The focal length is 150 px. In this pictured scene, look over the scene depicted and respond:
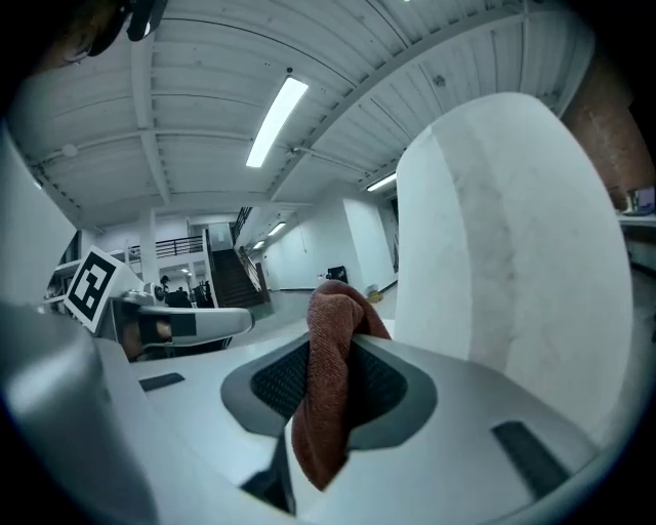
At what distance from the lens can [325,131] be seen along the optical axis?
1610mm

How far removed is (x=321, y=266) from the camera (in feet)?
13.08

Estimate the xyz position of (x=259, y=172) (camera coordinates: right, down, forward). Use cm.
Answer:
(-121.0, -149.5, 233.5)

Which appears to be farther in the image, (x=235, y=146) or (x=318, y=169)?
(x=318, y=169)

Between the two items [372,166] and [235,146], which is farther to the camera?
[372,166]

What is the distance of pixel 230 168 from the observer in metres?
1.97

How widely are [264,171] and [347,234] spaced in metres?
1.99

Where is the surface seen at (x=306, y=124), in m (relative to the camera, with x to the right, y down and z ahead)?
(-0.298, -1.737, 1.613)

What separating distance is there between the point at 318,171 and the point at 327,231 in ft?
4.45

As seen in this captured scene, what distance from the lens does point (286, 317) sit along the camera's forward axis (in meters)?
3.06

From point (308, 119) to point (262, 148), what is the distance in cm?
71.5

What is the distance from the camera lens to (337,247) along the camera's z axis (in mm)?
3476

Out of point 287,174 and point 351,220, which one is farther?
point 351,220

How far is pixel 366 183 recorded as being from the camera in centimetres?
336.5

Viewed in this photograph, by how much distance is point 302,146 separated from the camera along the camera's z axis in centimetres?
194.1

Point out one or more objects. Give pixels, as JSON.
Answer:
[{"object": "shade", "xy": [502, 237]}, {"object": "cloth", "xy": [328, 380]}]

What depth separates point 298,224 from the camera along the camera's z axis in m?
4.39

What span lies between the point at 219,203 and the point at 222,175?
56.3cm
